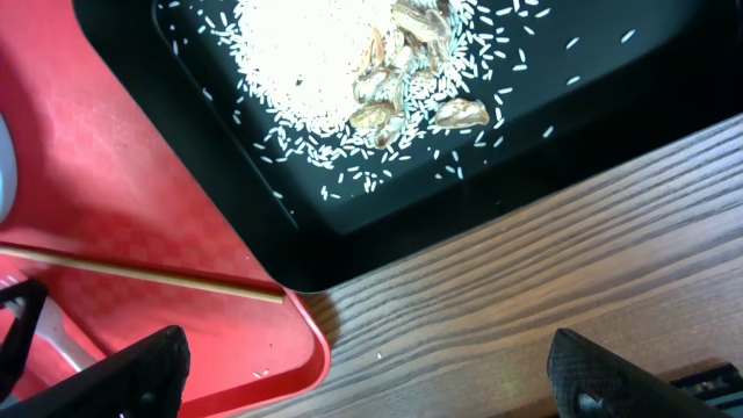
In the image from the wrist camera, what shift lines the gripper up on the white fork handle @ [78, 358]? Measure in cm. 25.2 left, then 18.1 down
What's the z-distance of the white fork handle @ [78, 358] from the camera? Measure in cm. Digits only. 32.3
